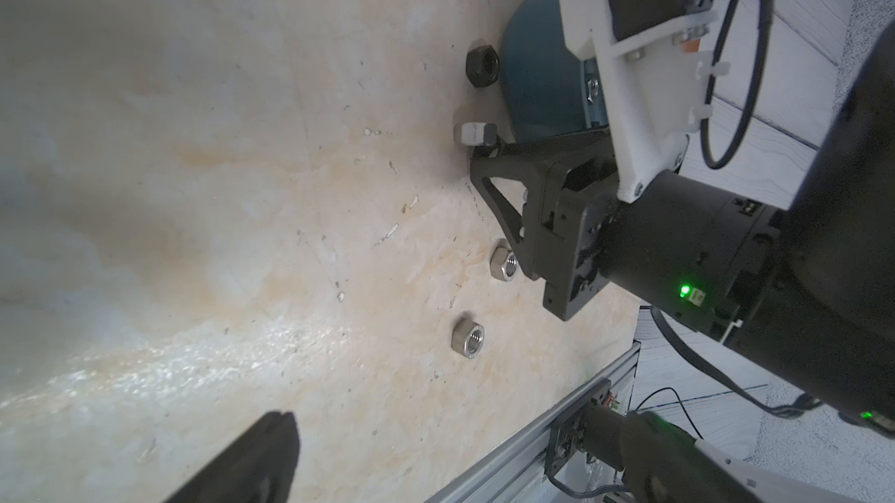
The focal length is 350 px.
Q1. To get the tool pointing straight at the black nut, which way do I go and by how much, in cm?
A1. right 2cm and up 7cm

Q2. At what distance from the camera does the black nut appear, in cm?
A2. 22cm

